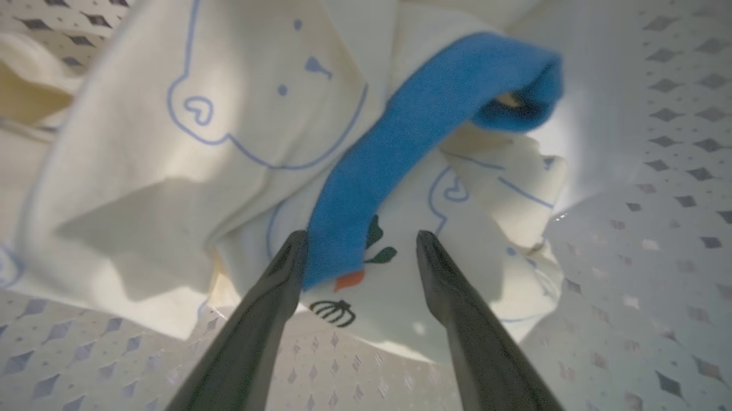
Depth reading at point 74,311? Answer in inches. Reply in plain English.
I'd estimate 5.2 inches.

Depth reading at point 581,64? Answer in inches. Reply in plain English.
I'd estimate 5.8 inches.

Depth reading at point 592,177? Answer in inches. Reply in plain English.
I'd estimate 6.8 inches.

